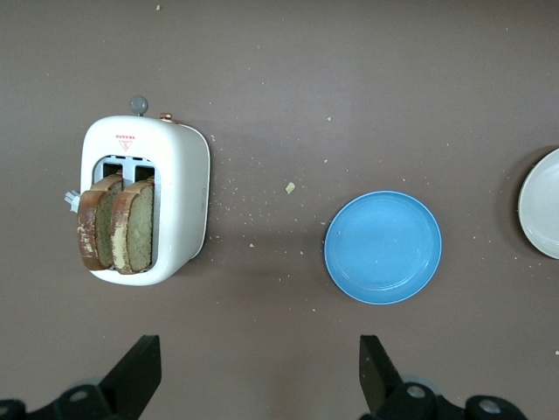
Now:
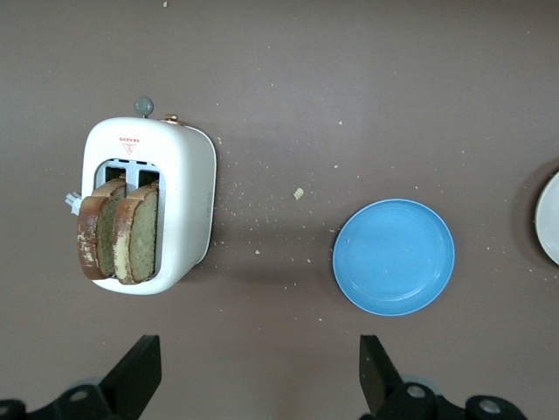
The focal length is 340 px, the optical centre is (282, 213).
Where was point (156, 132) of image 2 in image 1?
[151, 129]
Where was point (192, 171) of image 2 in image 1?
[186, 167]
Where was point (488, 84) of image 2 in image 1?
[470, 79]
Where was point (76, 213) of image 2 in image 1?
[75, 210]
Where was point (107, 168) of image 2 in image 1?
[105, 164]
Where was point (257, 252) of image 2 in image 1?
[251, 245]
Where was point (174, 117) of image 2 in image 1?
[168, 116]
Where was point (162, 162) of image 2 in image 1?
[156, 158]
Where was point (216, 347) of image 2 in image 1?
[213, 339]
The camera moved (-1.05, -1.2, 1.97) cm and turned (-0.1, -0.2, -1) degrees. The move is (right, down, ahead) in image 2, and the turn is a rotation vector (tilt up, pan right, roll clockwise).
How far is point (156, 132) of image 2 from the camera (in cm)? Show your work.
In image 1: (151, 129)
Lens distortion: small
Corrected for the turn = (151, 129) rotated by (0.1, 0.2, 1) degrees = (154, 126)
Disparity in y = 126 − 132 = -6 px, too small to triangulate
Estimated depth ≈ 39.8 cm
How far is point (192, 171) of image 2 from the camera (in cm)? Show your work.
In image 1: (186, 167)
Lens distortion: small
Corrected for the turn = (186, 167) rotated by (0.1, 0.2, 1) degrees = (188, 165)
Disparity in y = 165 − 171 = -6 px, too small to triangulate
Estimated depth ≈ 42.9 cm
